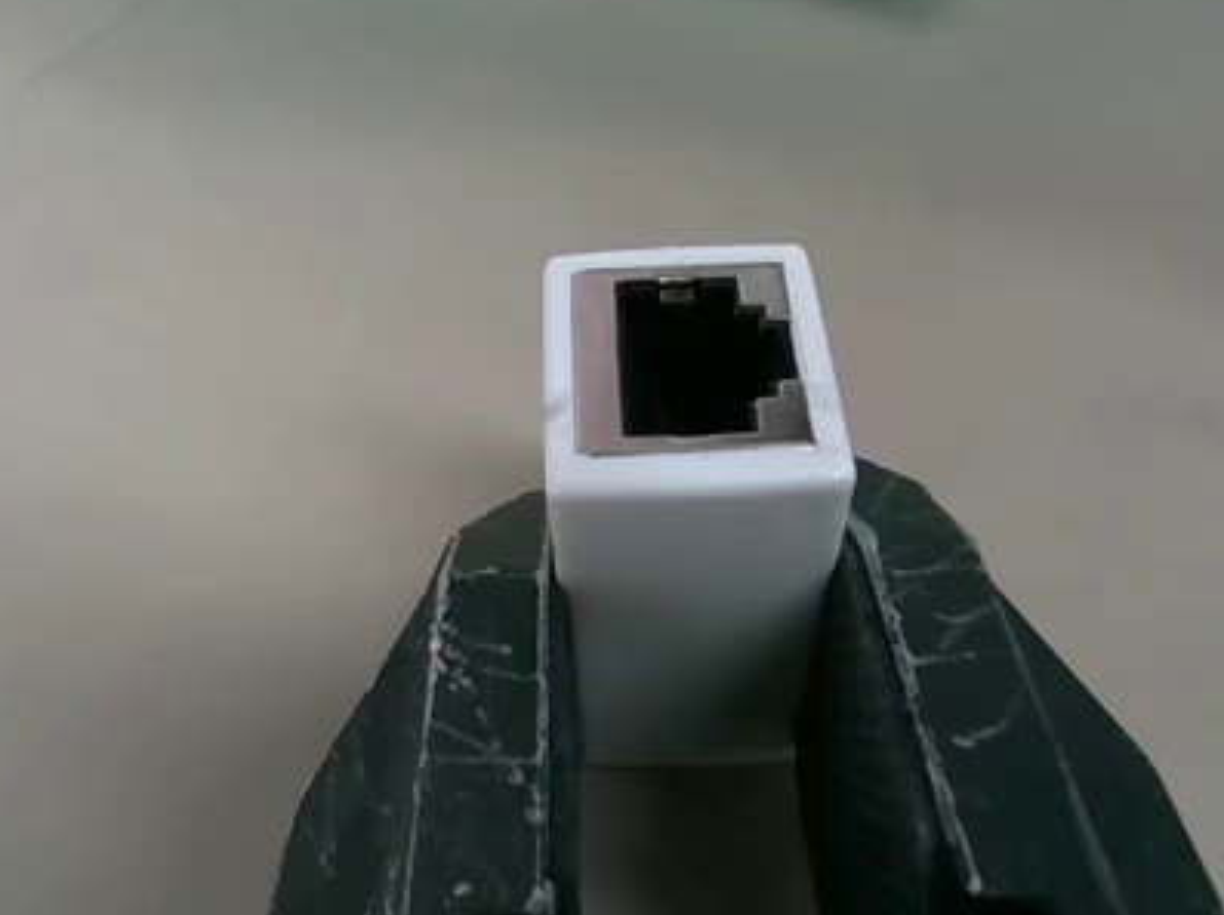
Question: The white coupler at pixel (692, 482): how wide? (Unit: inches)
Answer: Something like 0.7 in.

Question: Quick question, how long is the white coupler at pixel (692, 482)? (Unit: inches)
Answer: That's around 1.4 in.

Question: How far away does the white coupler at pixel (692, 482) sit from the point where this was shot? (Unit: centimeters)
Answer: The white coupler at pixel (692, 482) sits about 7.2 cm away.

